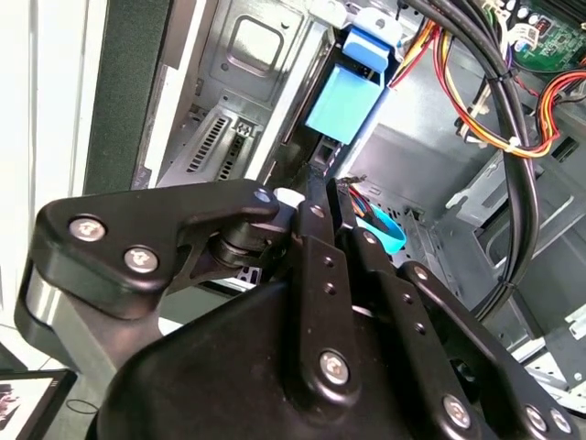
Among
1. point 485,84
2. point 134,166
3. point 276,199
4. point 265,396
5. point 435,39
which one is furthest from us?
point 485,84

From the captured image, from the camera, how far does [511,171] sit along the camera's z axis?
21.7 centimetres

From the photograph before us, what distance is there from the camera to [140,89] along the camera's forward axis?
125mm

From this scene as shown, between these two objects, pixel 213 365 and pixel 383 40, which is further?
pixel 383 40

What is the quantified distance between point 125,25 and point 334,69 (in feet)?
0.234

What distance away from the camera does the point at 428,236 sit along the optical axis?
33.0 cm

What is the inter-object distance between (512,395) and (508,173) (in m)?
0.174

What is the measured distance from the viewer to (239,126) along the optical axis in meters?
0.292

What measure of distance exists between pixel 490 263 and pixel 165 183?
23.0 centimetres

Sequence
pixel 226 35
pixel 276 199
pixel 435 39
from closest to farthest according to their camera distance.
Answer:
1. pixel 276 199
2. pixel 435 39
3. pixel 226 35

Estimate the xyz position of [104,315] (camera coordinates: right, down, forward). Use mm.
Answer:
(-36, 19, 68)

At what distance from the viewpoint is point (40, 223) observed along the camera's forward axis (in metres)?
0.068

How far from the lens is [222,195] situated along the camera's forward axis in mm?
102

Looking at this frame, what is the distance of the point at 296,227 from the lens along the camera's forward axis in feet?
0.361

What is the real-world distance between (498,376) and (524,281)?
0.601ft

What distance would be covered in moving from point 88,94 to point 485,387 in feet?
0.506

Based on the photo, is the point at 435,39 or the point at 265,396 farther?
the point at 435,39

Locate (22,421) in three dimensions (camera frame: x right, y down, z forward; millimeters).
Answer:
(-411, 310, 548)

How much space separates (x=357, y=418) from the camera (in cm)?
6.5

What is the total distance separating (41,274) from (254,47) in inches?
9.80

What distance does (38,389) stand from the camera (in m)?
0.588

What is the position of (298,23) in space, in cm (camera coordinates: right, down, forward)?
(0.5, -14.1, 26.2)

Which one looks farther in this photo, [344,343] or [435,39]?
[435,39]
